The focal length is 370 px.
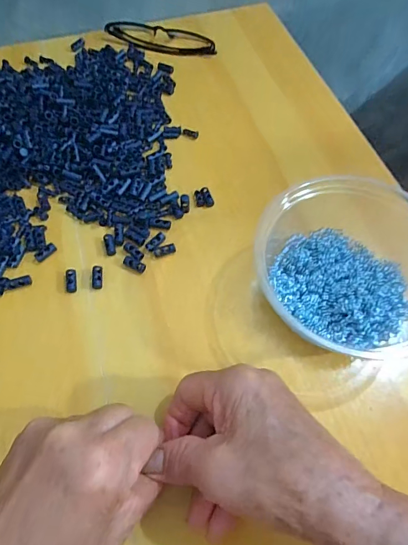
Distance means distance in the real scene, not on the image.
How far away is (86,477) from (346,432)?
0.570 ft

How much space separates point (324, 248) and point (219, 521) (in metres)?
0.20

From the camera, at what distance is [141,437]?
7.55 inches

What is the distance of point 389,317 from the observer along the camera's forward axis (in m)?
0.26

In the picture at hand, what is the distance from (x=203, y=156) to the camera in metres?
0.37

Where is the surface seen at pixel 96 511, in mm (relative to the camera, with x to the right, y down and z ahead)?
(-46, 102, 159)

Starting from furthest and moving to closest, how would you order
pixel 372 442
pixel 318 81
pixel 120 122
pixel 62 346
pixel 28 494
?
1. pixel 318 81
2. pixel 120 122
3. pixel 62 346
4. pixel 372 442
5. pixel 28 494

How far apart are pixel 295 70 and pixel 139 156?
220 millimetres

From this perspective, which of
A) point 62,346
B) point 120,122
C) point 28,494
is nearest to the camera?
point 28,494

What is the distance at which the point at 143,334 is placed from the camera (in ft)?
0.92

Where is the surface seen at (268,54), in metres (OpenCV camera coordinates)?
(0.077, -0.262, 0.446)

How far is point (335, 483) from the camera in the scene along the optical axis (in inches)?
6.37

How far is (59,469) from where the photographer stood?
15.9 centimetres

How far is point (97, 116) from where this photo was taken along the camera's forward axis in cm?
37.1

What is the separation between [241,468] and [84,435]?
7.4 cm

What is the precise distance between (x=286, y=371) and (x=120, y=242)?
170mm

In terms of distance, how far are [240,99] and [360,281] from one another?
0.810ft

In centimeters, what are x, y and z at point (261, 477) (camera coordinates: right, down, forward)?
(2.6, 9.2, 16.7)

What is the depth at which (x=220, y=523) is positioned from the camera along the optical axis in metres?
0.21

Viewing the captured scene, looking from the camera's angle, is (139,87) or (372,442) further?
(139,87)

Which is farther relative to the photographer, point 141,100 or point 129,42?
point 129,42

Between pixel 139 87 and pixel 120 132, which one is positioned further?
pixel 139 87

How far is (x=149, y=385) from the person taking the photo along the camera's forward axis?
0.26m
